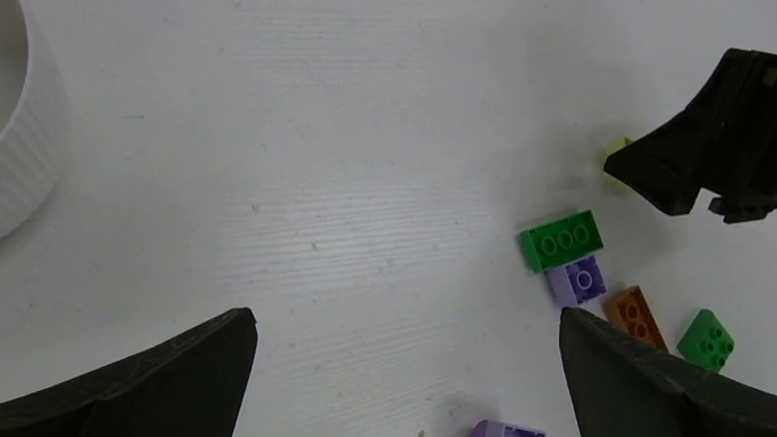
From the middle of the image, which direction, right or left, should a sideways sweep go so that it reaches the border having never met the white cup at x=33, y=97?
right
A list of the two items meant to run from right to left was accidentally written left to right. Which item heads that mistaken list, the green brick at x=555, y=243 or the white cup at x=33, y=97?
the white cup
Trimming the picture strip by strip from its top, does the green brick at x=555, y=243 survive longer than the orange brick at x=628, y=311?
no
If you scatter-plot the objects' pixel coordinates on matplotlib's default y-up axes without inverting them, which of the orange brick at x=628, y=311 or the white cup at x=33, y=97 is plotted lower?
the white cup
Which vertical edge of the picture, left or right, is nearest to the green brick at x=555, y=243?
right
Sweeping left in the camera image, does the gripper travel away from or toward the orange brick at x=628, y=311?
away from
